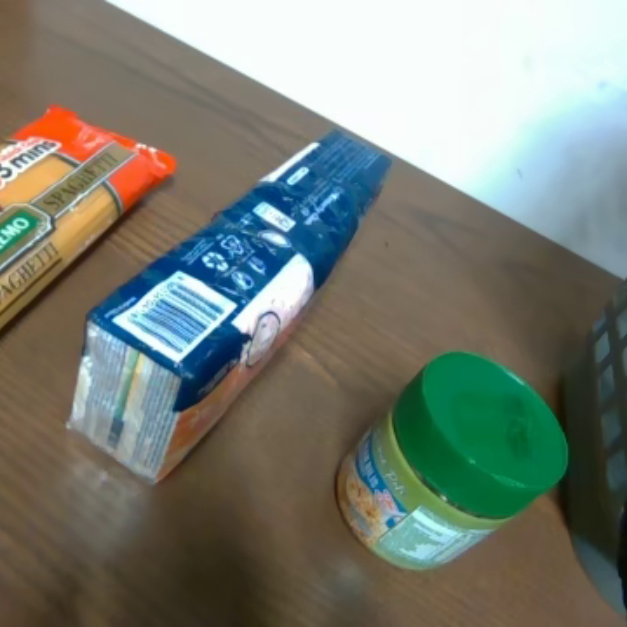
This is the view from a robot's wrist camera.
Length of the green-lidded jar (longest side)?
1. 0.173 meters
2. 0.100 meters
3. 0.298 meters
=> 2.
